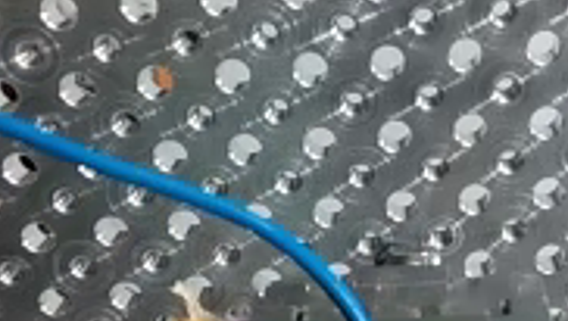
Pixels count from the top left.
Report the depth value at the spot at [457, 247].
The camera is 26 centimeters from the spot at [457, 247].
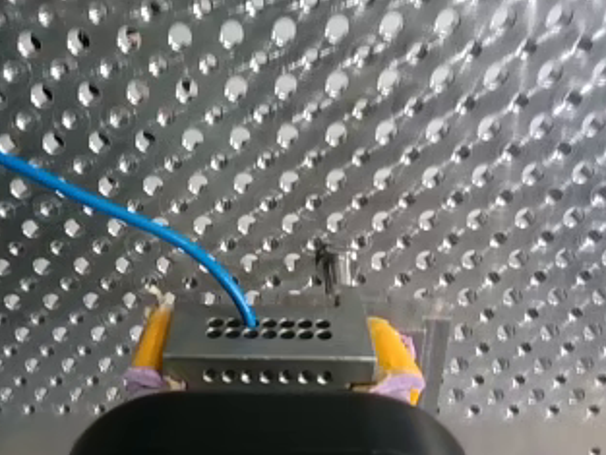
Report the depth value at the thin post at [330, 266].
The camera is 26 centimeters from the thin post at [330, 266].
